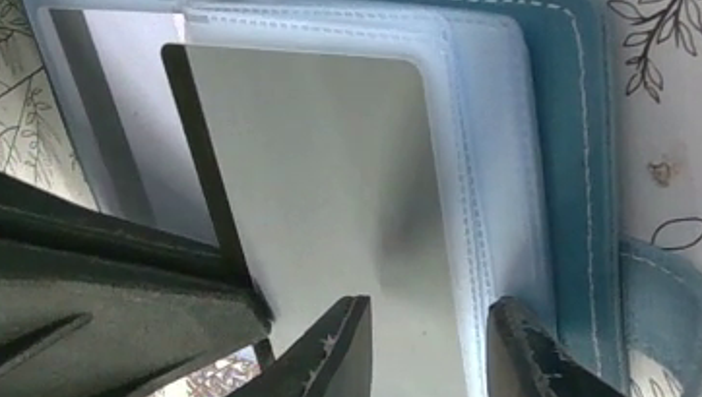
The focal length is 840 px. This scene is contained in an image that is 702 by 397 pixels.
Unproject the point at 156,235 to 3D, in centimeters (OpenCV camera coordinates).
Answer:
(-4.1, 0.8, 18.6)

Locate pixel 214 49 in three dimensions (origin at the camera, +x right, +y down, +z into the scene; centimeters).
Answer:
(-2.4, -2.7, 15.5)

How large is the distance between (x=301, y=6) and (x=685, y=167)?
66 mm

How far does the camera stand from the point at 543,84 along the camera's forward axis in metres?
0.119

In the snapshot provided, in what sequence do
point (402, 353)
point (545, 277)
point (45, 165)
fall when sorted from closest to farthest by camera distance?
point (545, 277), point (402, 353), point (45, 165)

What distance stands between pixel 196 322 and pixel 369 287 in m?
0.042

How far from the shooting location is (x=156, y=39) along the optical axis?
0.176 metres

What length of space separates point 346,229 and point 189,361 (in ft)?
0.181

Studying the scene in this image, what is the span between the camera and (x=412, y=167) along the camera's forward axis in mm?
139

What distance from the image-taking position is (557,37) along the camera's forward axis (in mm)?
115

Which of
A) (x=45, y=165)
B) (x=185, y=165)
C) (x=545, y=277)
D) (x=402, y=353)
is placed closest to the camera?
(x=545, y=277)

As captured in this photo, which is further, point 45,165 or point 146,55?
point 45,165

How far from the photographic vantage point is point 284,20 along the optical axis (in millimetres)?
141

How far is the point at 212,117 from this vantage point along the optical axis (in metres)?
0.165

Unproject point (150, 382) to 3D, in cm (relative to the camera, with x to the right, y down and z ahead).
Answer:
(-4.4, 4.1, 18.9)

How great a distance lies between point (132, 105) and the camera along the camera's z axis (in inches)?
7.59

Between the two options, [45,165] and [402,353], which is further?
[45,165]

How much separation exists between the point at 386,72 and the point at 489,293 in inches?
1.65

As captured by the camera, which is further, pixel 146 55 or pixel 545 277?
pixel 146 55

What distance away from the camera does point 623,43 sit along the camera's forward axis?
0.115 metres

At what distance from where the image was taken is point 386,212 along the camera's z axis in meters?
0.148

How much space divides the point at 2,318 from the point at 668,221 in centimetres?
13.1

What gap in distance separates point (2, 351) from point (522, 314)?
11.2 cm
